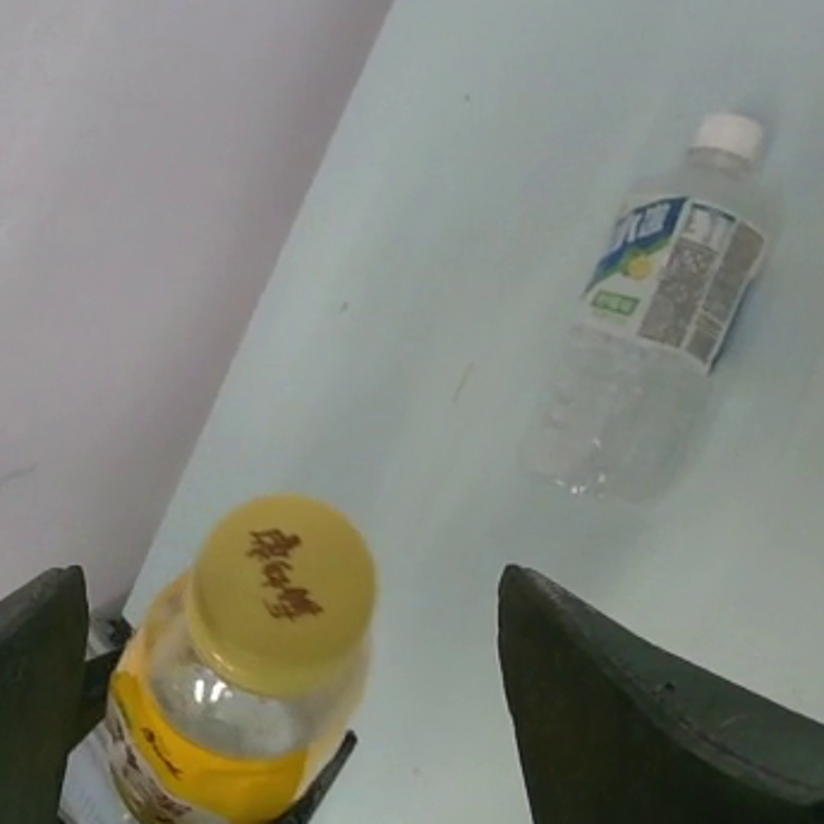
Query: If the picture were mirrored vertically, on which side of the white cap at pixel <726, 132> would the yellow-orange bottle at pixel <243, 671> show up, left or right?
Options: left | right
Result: left
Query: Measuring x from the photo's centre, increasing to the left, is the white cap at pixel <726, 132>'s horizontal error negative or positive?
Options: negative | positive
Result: negative
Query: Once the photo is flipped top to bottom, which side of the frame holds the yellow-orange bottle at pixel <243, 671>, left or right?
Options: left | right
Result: left
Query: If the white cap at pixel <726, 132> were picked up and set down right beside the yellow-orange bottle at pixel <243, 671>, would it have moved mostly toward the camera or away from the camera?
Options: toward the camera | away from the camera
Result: toward the camera
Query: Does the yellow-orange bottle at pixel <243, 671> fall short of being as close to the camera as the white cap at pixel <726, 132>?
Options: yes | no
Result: no
